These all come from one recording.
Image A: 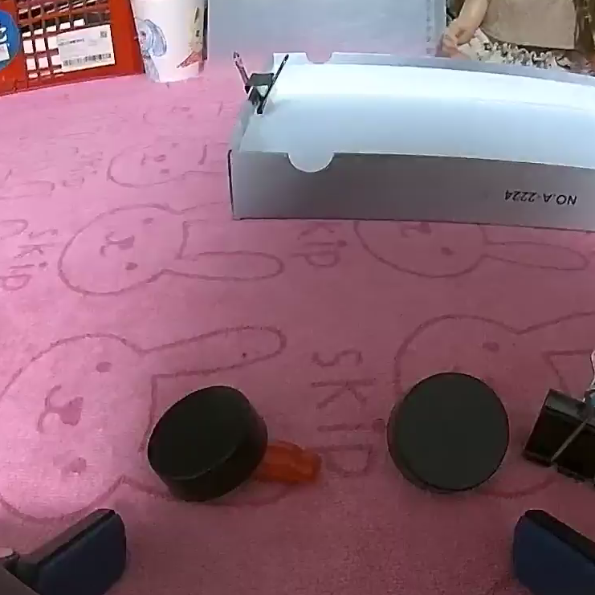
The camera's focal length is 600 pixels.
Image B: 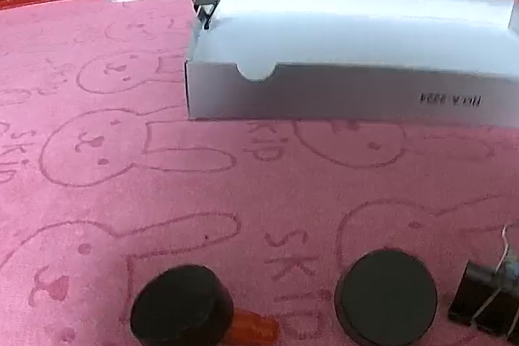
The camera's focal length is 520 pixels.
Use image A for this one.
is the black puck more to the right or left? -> Left.
